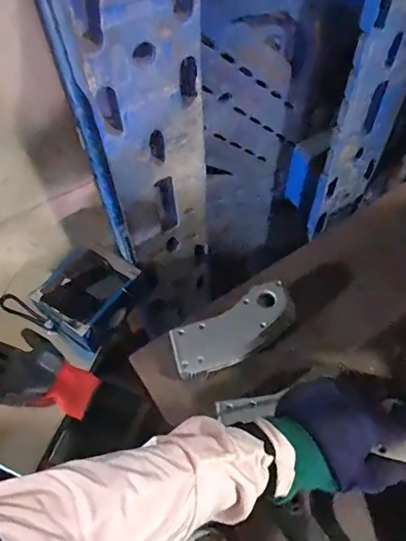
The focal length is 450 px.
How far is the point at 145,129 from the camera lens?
578 millimetres

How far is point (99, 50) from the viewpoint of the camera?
45.7cm

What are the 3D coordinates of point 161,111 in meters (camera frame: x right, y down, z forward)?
(-0.052, -0.202, 0.564)

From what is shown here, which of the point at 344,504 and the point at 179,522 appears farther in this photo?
the point at 344,504

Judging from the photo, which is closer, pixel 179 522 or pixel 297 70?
pixel 179 522

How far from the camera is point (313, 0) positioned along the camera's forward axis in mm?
707

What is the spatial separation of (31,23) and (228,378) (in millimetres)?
546

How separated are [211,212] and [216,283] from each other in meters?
0.248

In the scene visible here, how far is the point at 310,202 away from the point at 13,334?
701mm

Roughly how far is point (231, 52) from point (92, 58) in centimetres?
31.5

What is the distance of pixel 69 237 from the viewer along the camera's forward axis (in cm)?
90.9

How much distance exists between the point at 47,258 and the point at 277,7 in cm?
62.4

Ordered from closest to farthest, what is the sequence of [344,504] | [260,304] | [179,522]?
1. [179,522]
2. [344,504]
3. [260,304]

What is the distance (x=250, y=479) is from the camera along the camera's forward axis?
38.1cm

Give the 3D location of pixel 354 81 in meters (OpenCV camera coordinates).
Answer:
(0.245, -0.306, 0.720)

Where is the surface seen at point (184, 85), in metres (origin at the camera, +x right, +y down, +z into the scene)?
(-0.023, -0.228, 0.548)

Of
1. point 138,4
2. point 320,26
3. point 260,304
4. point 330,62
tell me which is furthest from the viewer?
point 330,62

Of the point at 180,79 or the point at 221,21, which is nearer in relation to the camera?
the point at 180,79

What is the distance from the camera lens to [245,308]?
627mm

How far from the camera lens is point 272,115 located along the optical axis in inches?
33.60

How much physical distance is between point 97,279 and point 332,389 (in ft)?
1.698

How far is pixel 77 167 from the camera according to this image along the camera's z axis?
0.816 metres

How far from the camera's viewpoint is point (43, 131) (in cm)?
71.6
